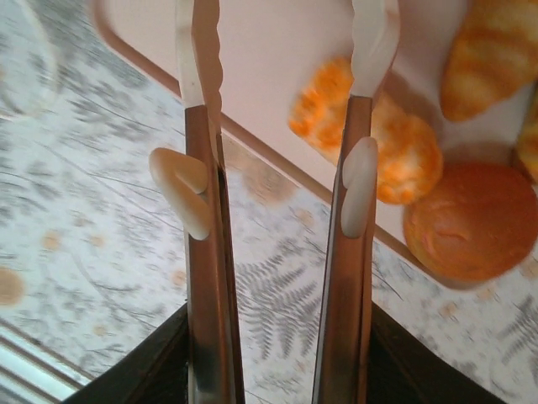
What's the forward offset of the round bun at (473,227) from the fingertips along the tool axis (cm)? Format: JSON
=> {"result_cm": 11.8}
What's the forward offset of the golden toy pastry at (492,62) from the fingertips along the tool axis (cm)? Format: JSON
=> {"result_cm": 15.4}
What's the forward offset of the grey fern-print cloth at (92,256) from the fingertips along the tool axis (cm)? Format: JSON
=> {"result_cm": 16.2}
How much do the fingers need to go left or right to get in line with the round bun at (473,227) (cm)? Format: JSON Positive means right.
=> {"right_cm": 13.5}
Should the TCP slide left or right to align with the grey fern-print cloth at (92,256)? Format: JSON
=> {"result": "left"}
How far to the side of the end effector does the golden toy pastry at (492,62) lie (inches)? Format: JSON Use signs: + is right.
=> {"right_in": 5.4}
